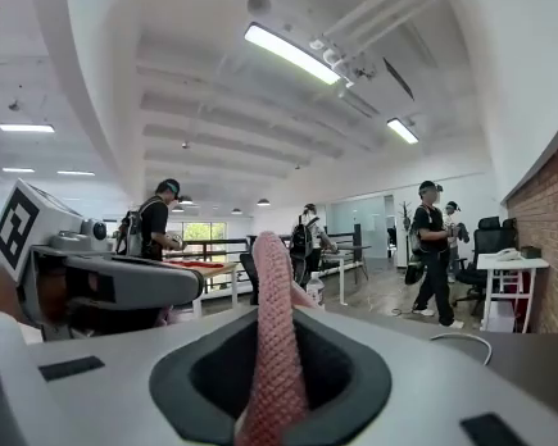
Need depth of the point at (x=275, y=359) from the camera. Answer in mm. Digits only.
73
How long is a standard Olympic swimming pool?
50 metres
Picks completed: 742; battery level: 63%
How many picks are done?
742 picks have been completed.
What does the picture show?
A wide-angle view of a bright room with people standing around tables, and in front a pink textured cloth-like item draped at a dark-rimmed opening in a pale surface.
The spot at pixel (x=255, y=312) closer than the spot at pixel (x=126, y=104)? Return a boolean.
True
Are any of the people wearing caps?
Yes, some of the people in the room are wearing caps.
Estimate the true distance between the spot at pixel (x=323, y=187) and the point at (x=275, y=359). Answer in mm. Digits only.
5812
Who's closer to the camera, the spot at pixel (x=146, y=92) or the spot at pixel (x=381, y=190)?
spot at pixel (x=146, y=92)
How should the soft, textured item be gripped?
Pinch it gently near its top and lift slowly, since it looks soft and may droop or snag on the rim.
